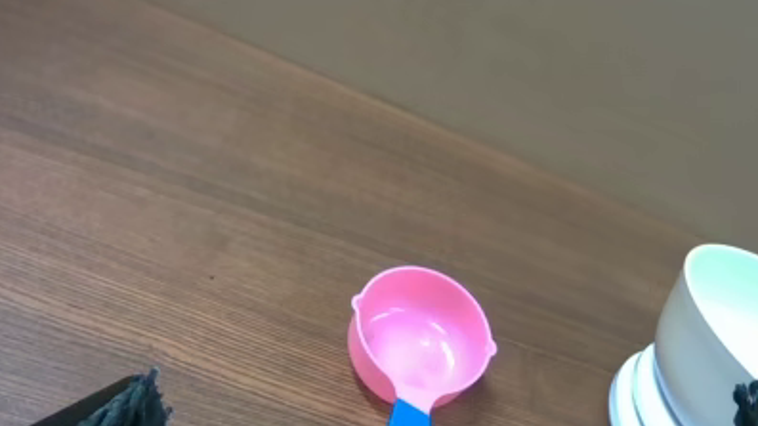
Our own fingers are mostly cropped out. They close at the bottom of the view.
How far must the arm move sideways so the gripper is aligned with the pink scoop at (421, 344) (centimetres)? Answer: left 2.5 centimetres
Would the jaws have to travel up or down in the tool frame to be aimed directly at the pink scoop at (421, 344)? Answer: down
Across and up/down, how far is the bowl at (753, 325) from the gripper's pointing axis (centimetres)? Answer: right 18.7 centimetres; down 18.2 centimetres
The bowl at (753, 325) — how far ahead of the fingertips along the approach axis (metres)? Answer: 0.255 metres
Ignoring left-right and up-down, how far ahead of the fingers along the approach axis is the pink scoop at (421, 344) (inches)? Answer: 7.9 inches
